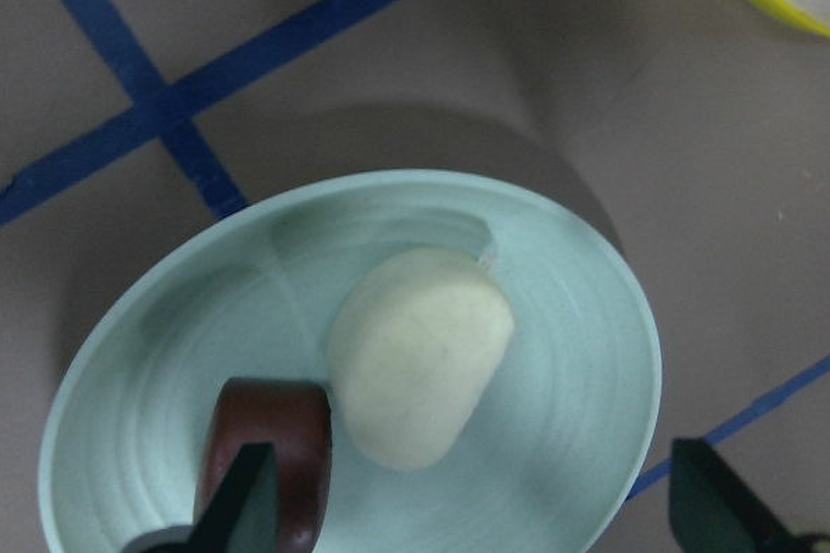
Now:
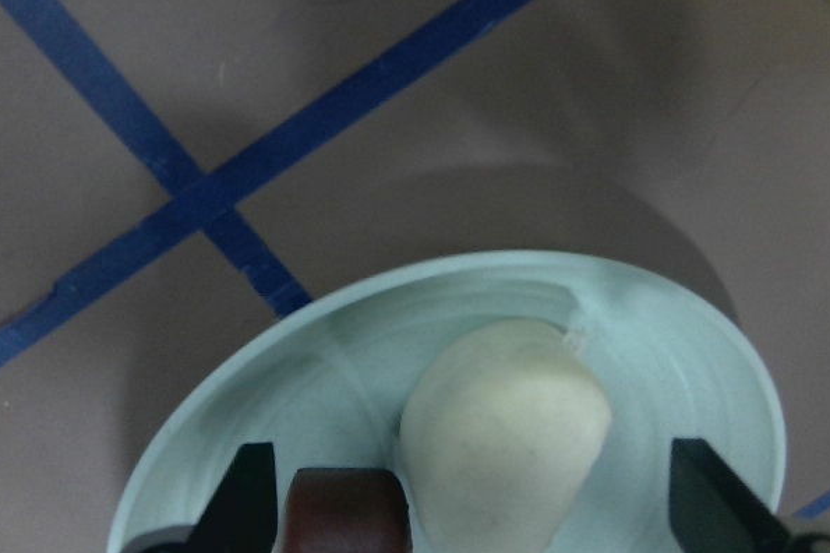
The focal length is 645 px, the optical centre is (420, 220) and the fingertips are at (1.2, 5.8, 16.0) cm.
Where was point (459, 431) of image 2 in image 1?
[382, 327]
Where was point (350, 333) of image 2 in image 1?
[288, 248]
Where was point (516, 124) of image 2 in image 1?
[447, 68]
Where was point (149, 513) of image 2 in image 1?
[85, 405]
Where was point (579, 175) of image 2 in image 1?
[497, 121]
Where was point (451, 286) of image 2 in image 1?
[382, 210]
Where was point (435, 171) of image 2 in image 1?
[374, 103]
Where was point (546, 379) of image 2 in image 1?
[461, 286]
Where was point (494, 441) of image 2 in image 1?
[412, 338]
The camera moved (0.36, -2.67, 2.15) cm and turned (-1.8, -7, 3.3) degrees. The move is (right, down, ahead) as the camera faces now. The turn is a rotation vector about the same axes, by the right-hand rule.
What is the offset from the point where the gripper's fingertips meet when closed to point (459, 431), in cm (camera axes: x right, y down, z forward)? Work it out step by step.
Same point in image 1: (382, 327)
Lens distortion: small
Without the rotation = (382, 327) rotated by (1.8, 7, -3.3) degrees = (466, 306)
Shift in y = 306 - 431 = -125 px
Pixels from centre = 306 - 220 = 86 px
Depth = (focal length * move down - pixels from centre * move ahead) / shift = (645 * (-2.67) - 86 * 2.15) / (-125) = (-1722.15 - 184.9) / (-125) = -1907.05 / (-125) = 15.3 cm
Right of the camera = (x - centre x) * depth / focal length = (459 - 420) * 15.3 / 645 = 0.9 cm
Down from the camera = (y - centre y) * depth / focal length = (431 - 220) * 15.3 / 645 = 5.0 cm
Offset = (right, down, depth) - fingertips = (0.9, 5.0, 15.3) - (1.2, 5.8, 16.0) = (-0.3, -0.8, -0.7) cm
Would the fingertips close on that exact spot? yes
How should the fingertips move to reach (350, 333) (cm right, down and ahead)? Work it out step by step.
Same point in image 1: (288, 248)
Lens distortion: small
Without the rotation = (288, 248) rotated by (1.8, 7, -3.3) degrees = (370, 233)
Shift in y = 233 - 333 = -100 px
Pixels from centre = 233 - 220 = 13 px
Depth = (focal length * move down - pixels from centre * move ahead) / shift = (645 * (-2.67) - 13 * 2.15) / (-100) = (-1722.15 - 27.95) / (-100) = -1750.1 / (-100) = 17.5 cm
Right of the camera = (x - centre x) * depth / focal length = (350 - 420) * 17.5 / 645 = -1.9 cm
Down from the camera = (y - centre y) * depth / focal length = (333 - 220) * 17.5 / 645 = 3.1 cm
Offset = (right, down, depth) - fingertips = (-1.9, 3.1, 17.5) - (1.2, 5.8, 16.0) = (-3.1, -2.7, 1.5) cm
Would the fingertips close on that exact spot? no
